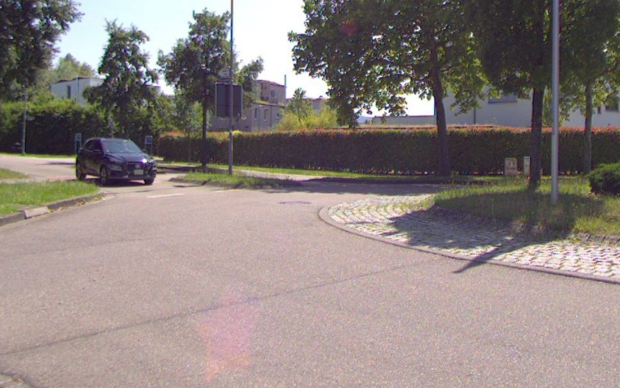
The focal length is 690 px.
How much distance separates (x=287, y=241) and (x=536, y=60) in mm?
7356

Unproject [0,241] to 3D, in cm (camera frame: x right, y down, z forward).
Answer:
(-426, 62, 956)

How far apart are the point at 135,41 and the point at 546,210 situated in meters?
34.8

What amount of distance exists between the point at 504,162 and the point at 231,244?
29.8 m

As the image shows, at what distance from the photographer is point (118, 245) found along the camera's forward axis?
9022 mm

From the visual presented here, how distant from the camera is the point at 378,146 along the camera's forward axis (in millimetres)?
38359

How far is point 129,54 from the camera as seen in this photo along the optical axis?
3992cm

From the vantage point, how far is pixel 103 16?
1579 inches

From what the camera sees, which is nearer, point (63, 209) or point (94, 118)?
point (63, 209)

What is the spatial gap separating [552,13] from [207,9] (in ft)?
81.1

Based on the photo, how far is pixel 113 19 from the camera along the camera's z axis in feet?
132

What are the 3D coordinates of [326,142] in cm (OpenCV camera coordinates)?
(98, -299, 4112)

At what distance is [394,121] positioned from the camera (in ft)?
151

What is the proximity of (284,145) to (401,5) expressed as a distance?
20831 mm

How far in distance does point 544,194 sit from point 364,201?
3.54m

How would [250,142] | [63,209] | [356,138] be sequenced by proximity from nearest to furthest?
1. [63,209]
2. [356,138]
3. [250,142]

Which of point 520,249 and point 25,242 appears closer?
point 520,249

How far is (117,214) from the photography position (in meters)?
12.4

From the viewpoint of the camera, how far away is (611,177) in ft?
41.4

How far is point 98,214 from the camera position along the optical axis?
40.3 ft

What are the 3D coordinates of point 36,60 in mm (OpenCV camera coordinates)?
(-11688, -5459, 28939)

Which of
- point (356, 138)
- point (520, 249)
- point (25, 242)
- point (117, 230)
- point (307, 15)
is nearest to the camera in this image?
point (520, 249)
